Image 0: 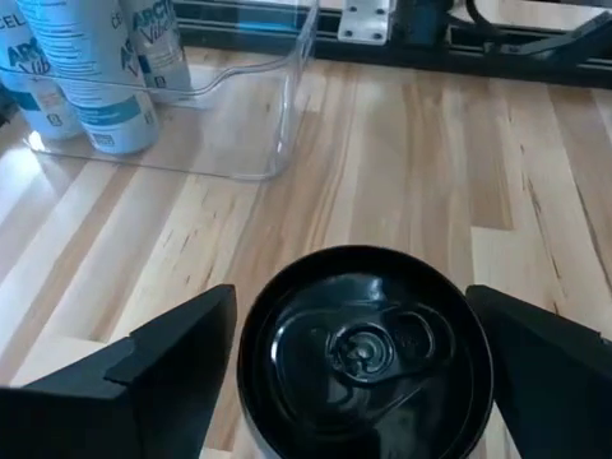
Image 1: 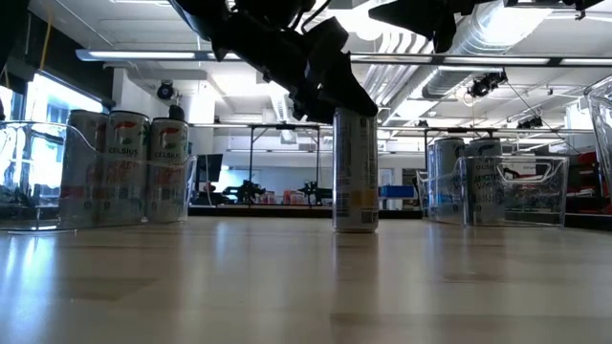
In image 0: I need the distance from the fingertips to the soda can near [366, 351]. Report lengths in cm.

2.0

